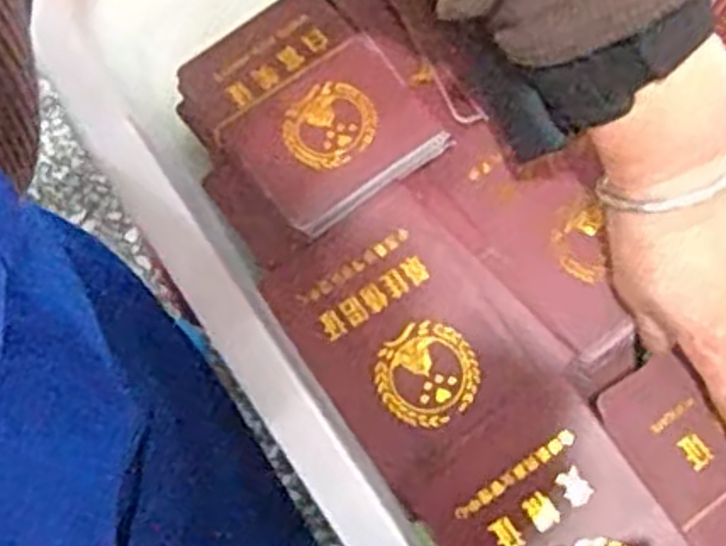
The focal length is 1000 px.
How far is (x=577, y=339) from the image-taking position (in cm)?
45.4

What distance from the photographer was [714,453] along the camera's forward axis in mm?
435

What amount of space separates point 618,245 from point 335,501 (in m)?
0.16

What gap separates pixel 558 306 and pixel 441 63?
14.1cm

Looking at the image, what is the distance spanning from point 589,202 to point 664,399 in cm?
9.8

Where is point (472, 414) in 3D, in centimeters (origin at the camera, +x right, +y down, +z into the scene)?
(4.9, 6.3, 44.6)

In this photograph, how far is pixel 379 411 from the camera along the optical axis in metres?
0.45

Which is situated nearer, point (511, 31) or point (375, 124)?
point (511, 31)

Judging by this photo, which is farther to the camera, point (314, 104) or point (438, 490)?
point (314, 104)

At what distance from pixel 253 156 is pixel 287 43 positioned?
66 mm

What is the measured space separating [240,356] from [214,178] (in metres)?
0.14

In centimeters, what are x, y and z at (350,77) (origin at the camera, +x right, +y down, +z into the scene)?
(-0.6, -9.7, 50.1)

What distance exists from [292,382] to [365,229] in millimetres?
120

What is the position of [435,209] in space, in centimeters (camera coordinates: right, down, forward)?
(3.4, -3.0, 47.6)

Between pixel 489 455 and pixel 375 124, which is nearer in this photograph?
pixel 489 455

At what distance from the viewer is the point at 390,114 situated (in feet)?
1.60

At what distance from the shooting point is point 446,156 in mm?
487

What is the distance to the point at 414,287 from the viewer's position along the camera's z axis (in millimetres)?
465

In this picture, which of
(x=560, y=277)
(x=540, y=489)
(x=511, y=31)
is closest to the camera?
(x=511, y=31)

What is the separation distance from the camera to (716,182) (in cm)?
38.4

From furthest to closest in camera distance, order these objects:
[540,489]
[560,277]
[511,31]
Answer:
[560,277] → [540,489] → [511,31]

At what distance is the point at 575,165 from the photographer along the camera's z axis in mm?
478

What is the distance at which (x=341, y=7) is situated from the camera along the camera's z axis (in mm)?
525
